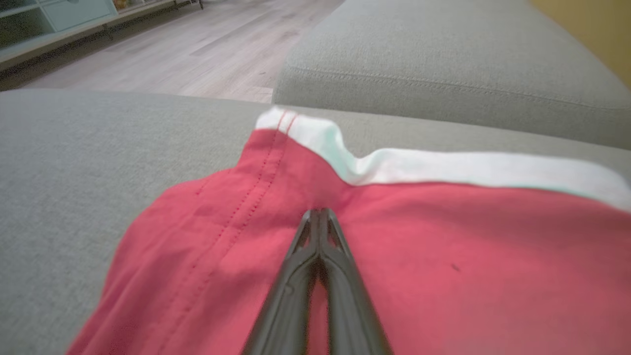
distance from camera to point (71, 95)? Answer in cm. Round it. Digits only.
26
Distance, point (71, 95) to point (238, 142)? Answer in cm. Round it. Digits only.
25
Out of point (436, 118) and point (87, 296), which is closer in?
point (87, 296)
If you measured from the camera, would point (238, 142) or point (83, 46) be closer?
point (238, 142)
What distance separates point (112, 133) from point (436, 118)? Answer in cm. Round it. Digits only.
38
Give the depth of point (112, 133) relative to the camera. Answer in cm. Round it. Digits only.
19
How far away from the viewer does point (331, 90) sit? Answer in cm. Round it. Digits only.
38
